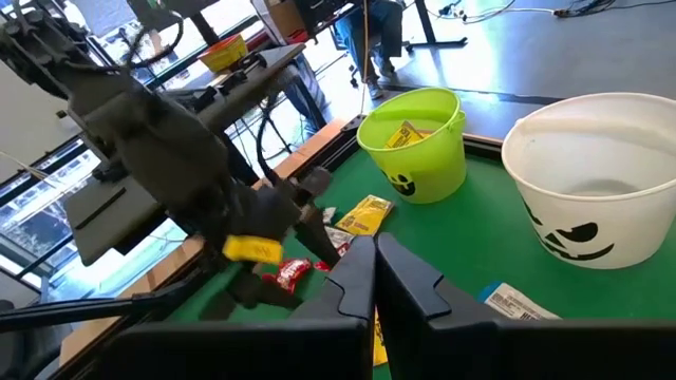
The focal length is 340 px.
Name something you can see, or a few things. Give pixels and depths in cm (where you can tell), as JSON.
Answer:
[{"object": "white bucket", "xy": [592, 179], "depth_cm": 38.2}, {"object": "lime green bucket", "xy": [414, 141]}]

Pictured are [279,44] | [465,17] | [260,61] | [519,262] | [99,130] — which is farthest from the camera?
[465,17]

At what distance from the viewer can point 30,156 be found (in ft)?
8.62

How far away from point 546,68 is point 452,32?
1419mm

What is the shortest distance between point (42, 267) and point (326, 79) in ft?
10.02

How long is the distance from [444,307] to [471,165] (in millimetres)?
495

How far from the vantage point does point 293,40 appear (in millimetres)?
2276

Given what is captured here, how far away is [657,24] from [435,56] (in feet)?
5.07

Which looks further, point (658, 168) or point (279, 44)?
point (279, 44)

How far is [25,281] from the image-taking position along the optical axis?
106.01 inches

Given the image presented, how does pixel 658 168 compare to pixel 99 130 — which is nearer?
pixel 99 130

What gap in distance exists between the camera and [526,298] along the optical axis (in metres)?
0.33

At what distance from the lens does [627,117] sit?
32.4 cm

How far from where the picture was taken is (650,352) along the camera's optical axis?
35mm

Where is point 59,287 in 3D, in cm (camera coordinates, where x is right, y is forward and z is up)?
(-227.0, 269.4, -77.7)

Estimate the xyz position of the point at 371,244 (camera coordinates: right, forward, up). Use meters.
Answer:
(0.007, 0.093, -0.015)

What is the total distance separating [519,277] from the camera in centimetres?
36.0

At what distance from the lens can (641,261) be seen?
318 mm
